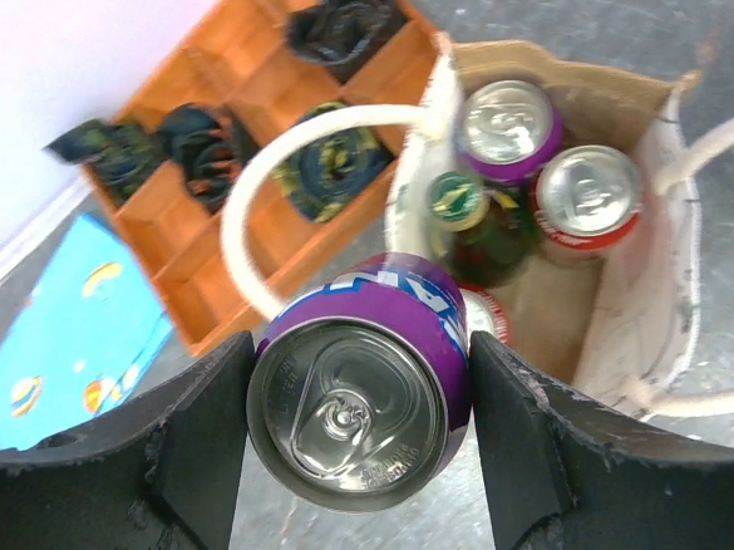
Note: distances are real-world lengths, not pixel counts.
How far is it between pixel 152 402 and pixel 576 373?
0.343 m

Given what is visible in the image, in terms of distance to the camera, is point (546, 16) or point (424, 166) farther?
point (546, 16)

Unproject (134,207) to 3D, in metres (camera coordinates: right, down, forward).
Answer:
(-0.236, -0.068, 0.496)

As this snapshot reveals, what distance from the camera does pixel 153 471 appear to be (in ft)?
0.247

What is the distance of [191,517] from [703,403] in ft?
0.701

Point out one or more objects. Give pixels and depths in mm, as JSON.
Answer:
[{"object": "tray", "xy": [213, 270], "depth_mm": 498}, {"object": "can", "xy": [360, 353], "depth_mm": 123}, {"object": "bag", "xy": [658, 301], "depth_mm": 274}]

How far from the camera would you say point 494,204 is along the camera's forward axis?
28.5cm

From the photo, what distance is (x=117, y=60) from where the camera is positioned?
0.472 m

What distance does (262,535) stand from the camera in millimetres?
457

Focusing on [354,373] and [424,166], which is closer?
[354,373]

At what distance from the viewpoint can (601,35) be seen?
397mm

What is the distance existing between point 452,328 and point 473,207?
0.115 meters

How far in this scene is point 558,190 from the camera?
0.288 metres

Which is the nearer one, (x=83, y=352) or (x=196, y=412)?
(x=196, y=412)

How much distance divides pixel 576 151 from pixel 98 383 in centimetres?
51.6

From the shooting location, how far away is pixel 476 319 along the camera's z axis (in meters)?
0.296

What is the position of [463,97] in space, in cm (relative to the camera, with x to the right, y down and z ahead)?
(6.3, -11.6, 31.8)

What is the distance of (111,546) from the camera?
2.58 inches
